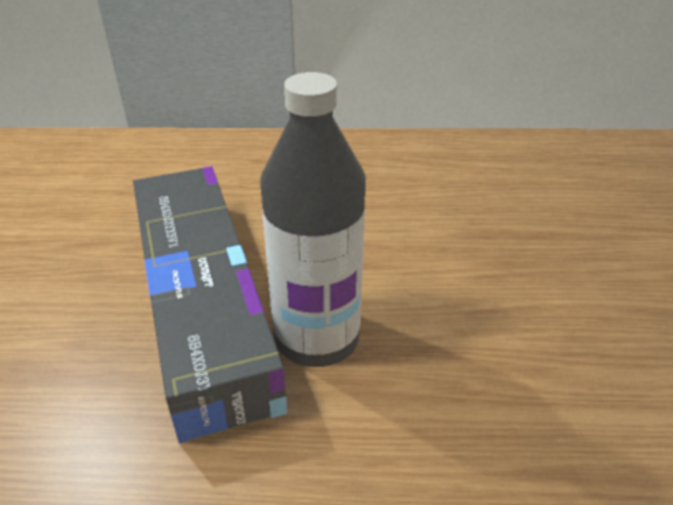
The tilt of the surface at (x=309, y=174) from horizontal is 63°.
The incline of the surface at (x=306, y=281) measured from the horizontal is 90°.
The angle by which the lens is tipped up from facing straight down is 50°.
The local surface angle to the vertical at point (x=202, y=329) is 90°.
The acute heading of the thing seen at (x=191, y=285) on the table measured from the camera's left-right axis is 71°.
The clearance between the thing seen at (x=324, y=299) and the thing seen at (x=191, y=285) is 9 mm.
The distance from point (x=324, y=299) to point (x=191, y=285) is 107 mm.
